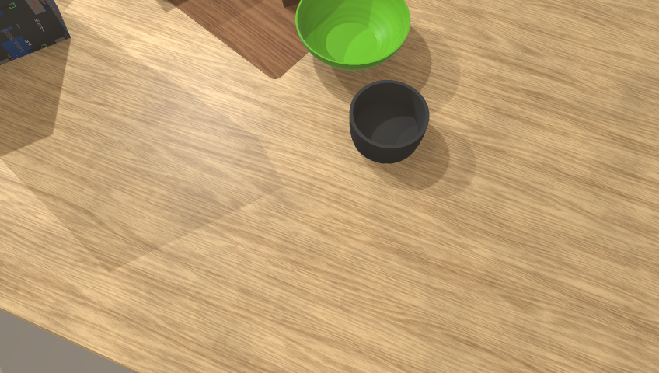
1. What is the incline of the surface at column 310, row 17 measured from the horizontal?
52°
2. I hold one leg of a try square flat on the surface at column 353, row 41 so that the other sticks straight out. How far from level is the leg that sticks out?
90°
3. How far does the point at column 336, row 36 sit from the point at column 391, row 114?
13.0 cm
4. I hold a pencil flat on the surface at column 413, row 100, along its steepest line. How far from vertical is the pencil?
3°
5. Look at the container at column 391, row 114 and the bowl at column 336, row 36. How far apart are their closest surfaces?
2.2 cm
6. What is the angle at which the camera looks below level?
66°
